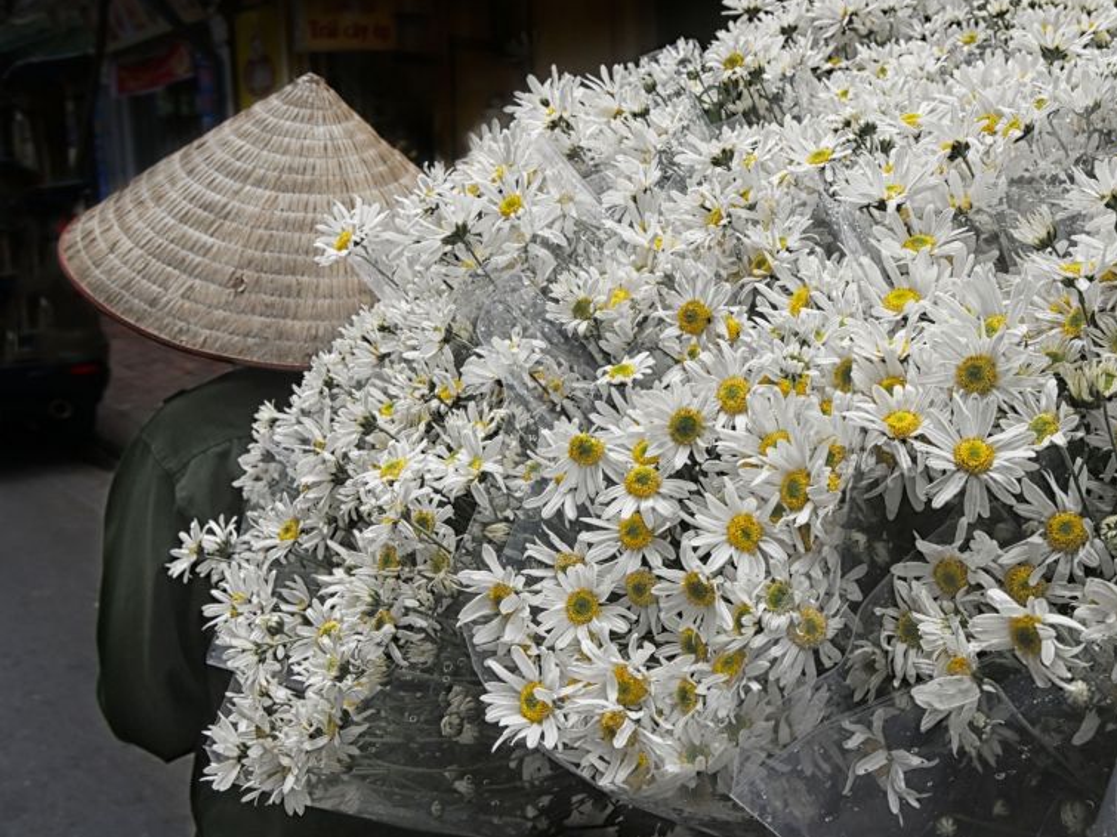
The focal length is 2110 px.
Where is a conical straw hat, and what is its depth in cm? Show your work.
Position in the image: (240, 231)
Edges: (110, 314), (385, 142)
Apparent size = √((385 − 110)² + (314 − 142)²) = 324 px
Physical size ≈ 36.1 cm
Depth = focal length × physical size / apparent size = 2110 × 36.1 / 324 = 235.1 cm
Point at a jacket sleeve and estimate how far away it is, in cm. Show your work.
Position in the image: (148, 617)
Edges: (136, 439), (160, 756)
Apparent size = √((160 − 136)² + (756 − 439)²) = 318 px
Physical size ≈ 35.9 cm
Depth = focal length × physical size / apparent size = 2110 × 35.9 / 318 = 238.2 cm
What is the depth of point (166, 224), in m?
2.377
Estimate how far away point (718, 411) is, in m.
1.579
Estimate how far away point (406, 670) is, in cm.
170.9
